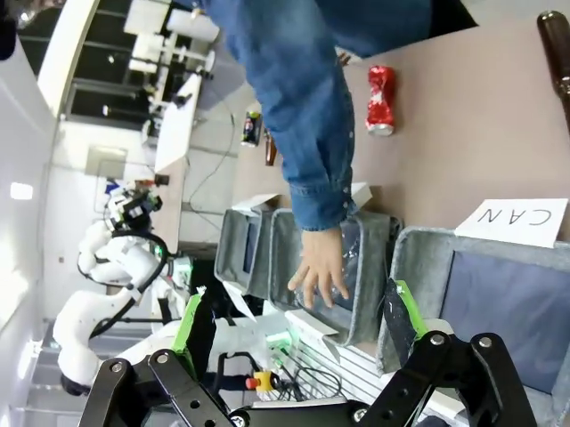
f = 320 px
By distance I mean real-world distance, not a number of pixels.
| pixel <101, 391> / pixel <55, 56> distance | 516.5 centimeters |
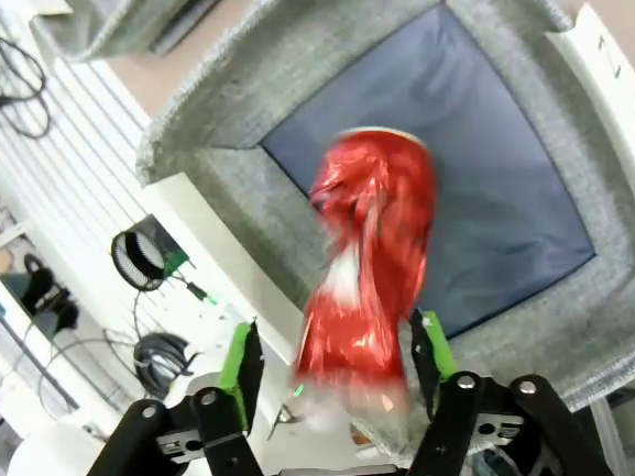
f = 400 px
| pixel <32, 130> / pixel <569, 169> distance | 70.1 centimeters |
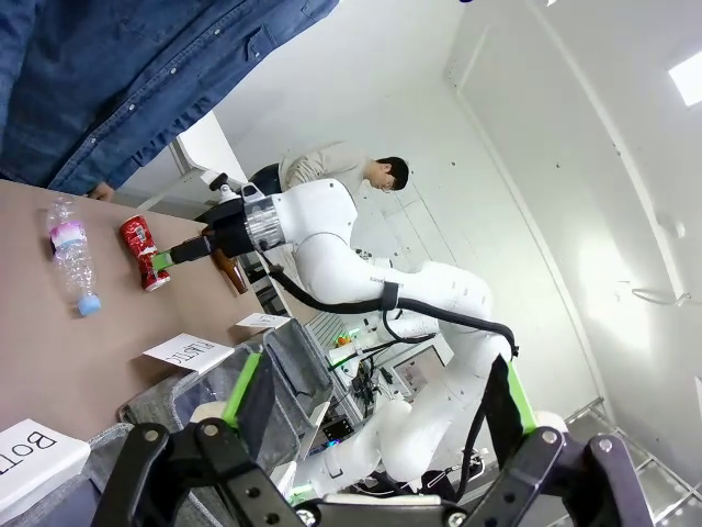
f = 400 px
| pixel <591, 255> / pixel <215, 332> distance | 267.5 centimeters |
